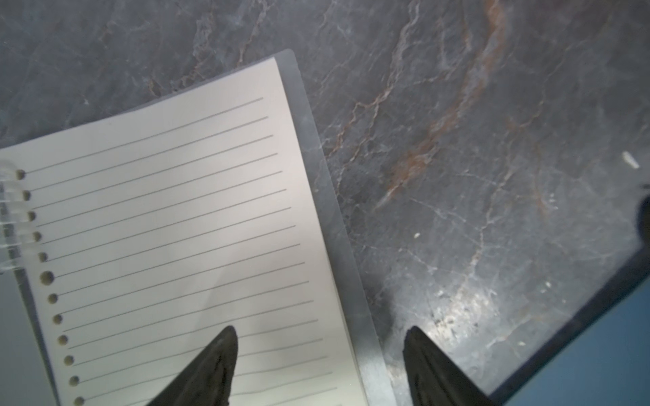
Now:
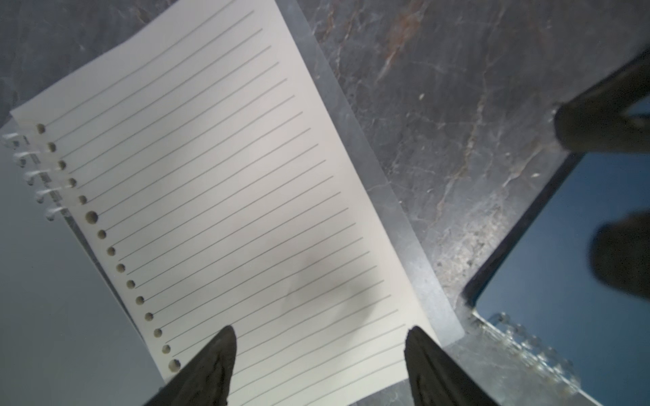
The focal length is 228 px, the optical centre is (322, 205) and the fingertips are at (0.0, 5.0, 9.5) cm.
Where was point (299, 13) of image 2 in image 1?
[312, 126]
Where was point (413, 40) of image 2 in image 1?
[417, 179]
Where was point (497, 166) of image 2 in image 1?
[483, 324]
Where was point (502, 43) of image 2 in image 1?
[505, 204]
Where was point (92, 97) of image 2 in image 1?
[83, 156]
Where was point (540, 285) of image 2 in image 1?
out of view
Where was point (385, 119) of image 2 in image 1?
[376, 248]
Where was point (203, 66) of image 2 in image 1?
[204, 154]
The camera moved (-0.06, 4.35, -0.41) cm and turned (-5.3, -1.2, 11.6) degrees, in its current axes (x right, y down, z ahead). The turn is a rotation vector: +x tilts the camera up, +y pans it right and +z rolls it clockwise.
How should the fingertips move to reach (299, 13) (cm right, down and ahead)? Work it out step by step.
In image 1: (312, 126)
Lens distortion: small
With the camera's turn undone = (312, 126) rotated by (5.3, 1.2, -11.6) degrees = (298, 105)
Parallax in y = 105 − 13 = 92 px
Pixels from centre = 105 − 205 = -100 px
Depth = (focal length × move down − pixels from centre × move ahead) ÷ parallax = (228 × 4.35 − (-100) × (-0.41)) ÷ 92 = (991.8 − 41) ÷ 92 = 950.8 ÷ 92 = 10.3 cm
Right of the camera ≈ -1.0 cm
Down from the camera ≈ -8.1 cm
From the fingertips = (right, down, depth) − fingertips = (-1.0, -8.1, 10.3) − (0.0, 5.0, 9.5) = (-1.0, -13.1, 0.8) cm
Is that point where the fingertips would close? no
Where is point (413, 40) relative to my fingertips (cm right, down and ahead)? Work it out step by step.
In image 1: (417, 179)
Lens distortion: small, but non-square pixels can throw off triangulation
Estimated depth ≈ 10.7 cm
Right of the camera ≈ 4.3 cm
Down from the camera ≈ -7.3 cm
From the fingertips = (right, down, depth) − fingertips = (4.3, -7.3, 10.7) − (0.0, 5.0, 9.5) = (4.3, -12.3, 1.2) cm
Is that point where the fingertips would close? no
